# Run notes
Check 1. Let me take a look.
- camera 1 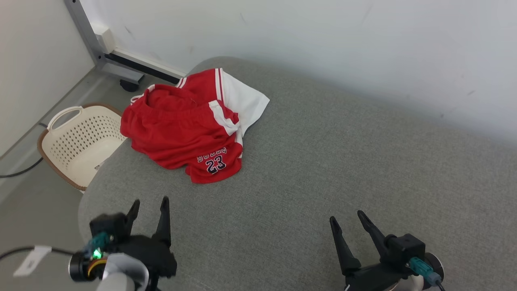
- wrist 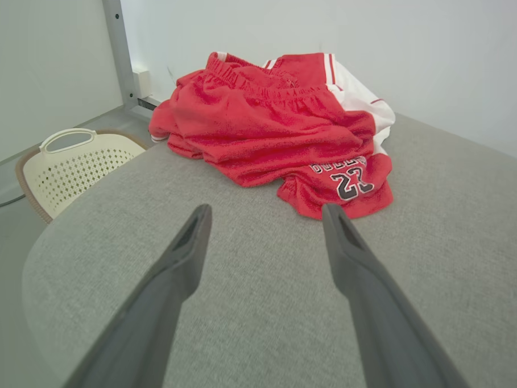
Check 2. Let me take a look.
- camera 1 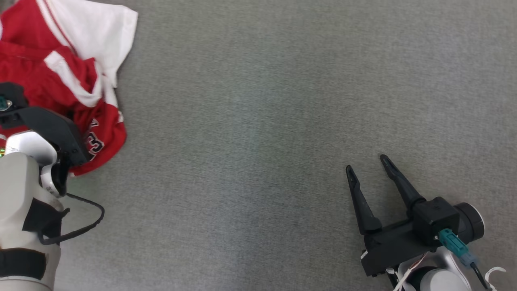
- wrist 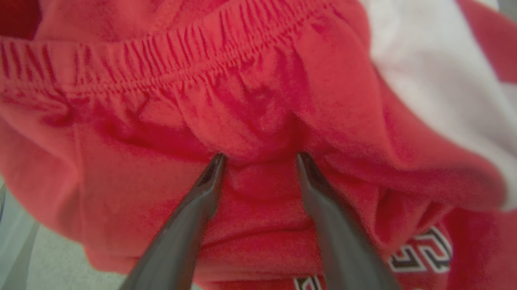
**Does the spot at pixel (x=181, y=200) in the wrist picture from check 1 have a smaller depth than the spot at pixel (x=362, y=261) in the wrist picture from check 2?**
No.

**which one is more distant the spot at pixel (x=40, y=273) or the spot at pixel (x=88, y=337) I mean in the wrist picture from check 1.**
The spot at pixel (x=40, y=273).

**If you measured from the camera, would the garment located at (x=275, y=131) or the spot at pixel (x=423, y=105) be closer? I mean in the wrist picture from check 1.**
The garment located at (x=275, y=131).

